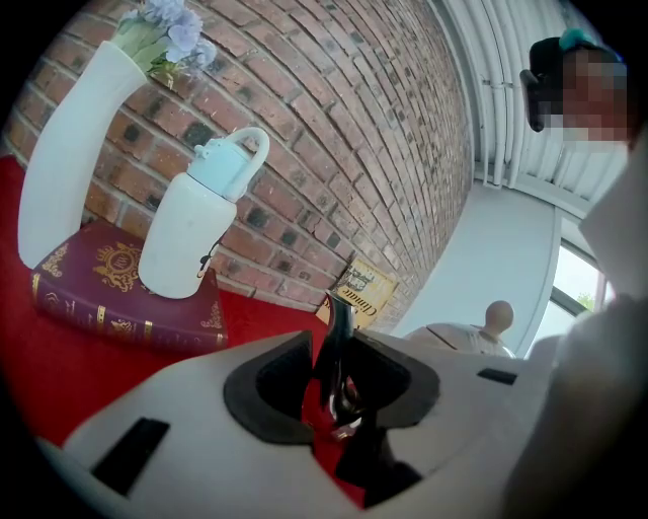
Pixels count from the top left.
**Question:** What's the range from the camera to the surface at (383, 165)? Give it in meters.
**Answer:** 0.402 meters.

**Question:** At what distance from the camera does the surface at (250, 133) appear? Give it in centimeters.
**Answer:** 14.1 centimeters.

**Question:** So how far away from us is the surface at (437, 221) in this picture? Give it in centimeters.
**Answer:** 86.2 centimeters.

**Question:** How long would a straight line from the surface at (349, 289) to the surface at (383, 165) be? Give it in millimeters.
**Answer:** 390 millimeters.

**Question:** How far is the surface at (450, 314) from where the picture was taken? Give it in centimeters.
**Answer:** 109.5 centimeters.

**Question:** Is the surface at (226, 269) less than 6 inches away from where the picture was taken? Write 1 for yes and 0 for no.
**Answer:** 0

